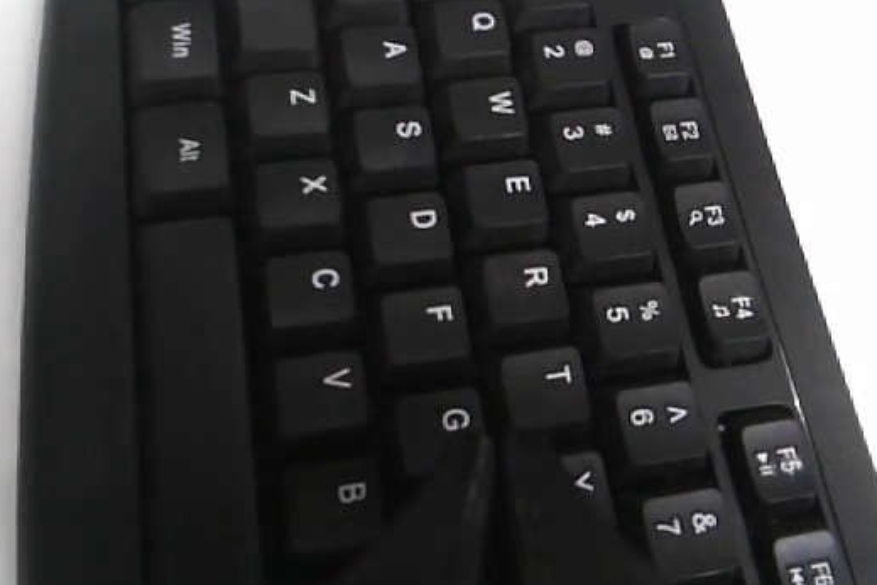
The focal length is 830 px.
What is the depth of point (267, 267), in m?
0.146
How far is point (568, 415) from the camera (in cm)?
14.3
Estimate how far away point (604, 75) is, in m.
0.169
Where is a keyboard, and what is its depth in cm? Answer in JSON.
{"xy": [389, 193], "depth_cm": 15.6}
